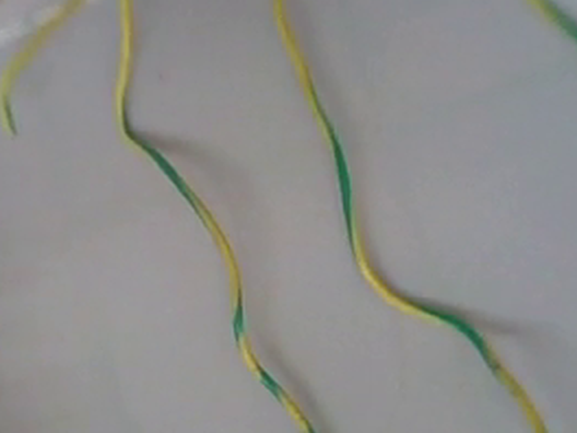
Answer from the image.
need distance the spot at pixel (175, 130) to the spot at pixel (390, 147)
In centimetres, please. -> About 6.4 cm.
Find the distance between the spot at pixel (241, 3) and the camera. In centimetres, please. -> About 27.0 cm.
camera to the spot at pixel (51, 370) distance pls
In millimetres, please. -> About 256 mm.
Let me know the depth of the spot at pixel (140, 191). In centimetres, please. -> About 26.3 cm.
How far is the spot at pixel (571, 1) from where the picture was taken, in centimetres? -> About 26.4 cm.
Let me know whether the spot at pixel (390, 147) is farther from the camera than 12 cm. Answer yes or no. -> Yes.
